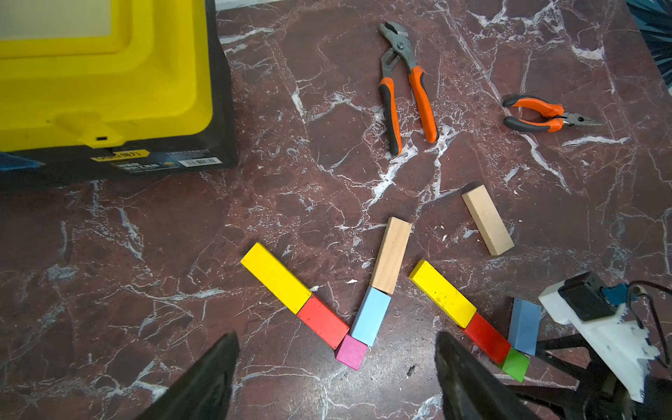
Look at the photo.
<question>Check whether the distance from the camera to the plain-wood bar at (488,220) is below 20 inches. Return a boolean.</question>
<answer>True</answer>
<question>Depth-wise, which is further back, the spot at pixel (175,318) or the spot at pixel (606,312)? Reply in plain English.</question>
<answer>The spot at pixel (175,318) is farther.</answer>
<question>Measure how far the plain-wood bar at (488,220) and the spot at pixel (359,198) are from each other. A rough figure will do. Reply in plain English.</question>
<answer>Estimated: 7 inches.</answer>
